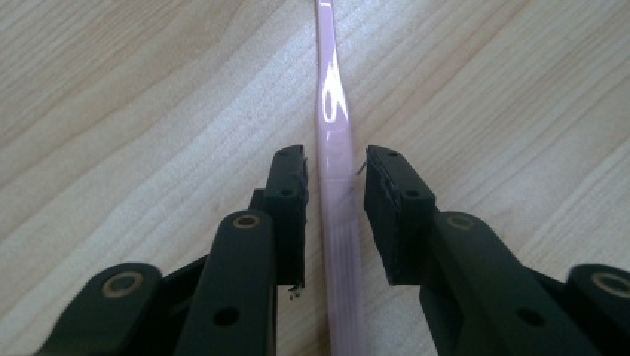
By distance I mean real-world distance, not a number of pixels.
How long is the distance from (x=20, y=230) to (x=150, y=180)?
0.050 meters

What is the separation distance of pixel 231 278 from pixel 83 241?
9.3 centimetres

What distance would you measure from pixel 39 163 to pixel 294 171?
100 millimetres

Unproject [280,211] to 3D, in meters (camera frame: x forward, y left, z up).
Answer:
(0.078, 0.008, -0.008)

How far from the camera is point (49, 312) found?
118mm

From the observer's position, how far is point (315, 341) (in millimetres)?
124

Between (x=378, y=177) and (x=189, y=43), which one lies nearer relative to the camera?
(x=378, y=177)

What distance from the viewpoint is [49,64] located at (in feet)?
0.388

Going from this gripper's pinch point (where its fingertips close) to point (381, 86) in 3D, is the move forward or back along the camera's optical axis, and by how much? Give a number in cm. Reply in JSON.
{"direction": "forward", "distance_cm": 2.0}

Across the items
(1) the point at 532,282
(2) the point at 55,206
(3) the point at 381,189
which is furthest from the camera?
(2) the point at 55,206

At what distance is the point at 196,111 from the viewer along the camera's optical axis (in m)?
0.122

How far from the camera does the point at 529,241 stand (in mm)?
131

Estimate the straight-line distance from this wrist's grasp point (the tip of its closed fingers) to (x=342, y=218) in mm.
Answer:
25

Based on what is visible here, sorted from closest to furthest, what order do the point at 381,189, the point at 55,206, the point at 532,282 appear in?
the point at 532,282 → the point at 381,189 → the point at 55,206

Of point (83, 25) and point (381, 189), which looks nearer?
point (381, 189)

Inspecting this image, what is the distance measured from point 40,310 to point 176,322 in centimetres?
9.4

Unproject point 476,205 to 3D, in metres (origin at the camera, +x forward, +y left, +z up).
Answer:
(0.130, -0.065, -0.011)

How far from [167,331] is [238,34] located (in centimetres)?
10.5

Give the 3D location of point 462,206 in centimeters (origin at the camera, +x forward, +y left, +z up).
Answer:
(12.9, -5.9, -1.2)

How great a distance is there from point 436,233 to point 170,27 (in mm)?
118

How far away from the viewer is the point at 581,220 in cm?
13.3

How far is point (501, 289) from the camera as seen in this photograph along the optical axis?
0.056 m

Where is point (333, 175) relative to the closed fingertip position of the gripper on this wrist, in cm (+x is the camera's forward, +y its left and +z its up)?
(1.7, -0.2, -0.4)

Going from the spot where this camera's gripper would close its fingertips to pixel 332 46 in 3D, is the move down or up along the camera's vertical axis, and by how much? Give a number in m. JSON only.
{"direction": "up", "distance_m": 0.047}

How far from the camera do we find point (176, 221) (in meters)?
0.121

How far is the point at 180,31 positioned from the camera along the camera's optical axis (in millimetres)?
122

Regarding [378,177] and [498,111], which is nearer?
[378,177]
